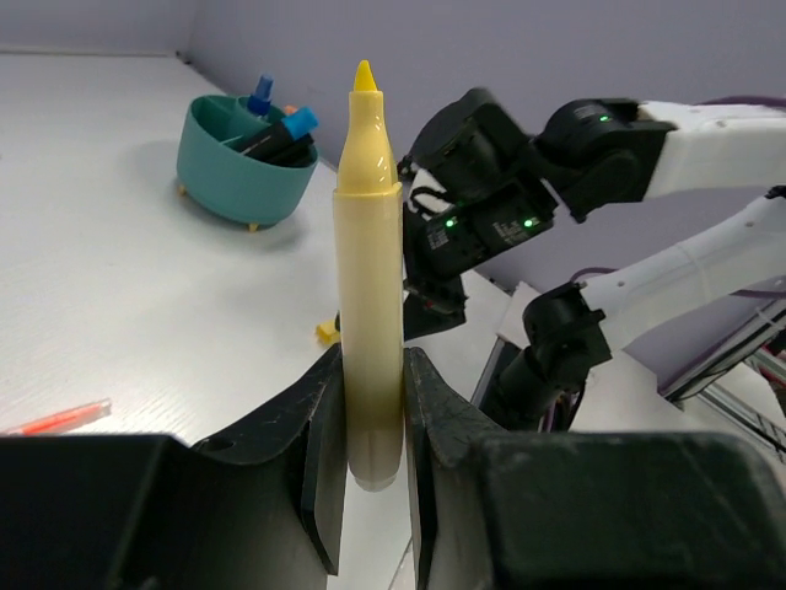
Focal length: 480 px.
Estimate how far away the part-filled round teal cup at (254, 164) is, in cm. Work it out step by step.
True size ≈ 14.0 cm
Edge pixels: (181, 138), (307, 183)
Apparent size = √((307 − 181)² + (183 − 138)²) = 134 px
Distance = focal length × true size / apparent size = 480 × 14.0 / 134 = 50.1 cm
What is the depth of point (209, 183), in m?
0.511
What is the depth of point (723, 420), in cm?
80.5
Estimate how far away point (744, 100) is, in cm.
57.7
